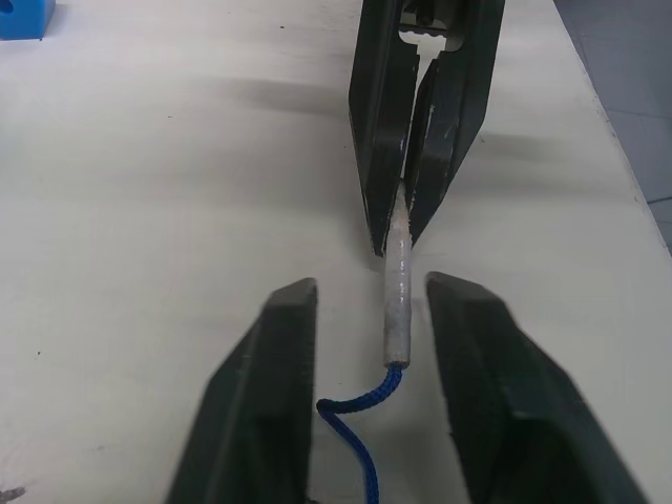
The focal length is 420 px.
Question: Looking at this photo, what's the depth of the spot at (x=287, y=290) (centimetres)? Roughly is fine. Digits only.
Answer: 8

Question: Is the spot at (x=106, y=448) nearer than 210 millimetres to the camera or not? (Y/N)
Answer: Y

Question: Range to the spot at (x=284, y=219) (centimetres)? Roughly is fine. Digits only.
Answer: 13

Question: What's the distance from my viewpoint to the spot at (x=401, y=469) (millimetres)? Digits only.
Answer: 87

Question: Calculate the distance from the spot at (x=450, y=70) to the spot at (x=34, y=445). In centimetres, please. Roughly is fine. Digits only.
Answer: 13

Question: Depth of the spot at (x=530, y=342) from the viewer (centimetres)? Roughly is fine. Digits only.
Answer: 7

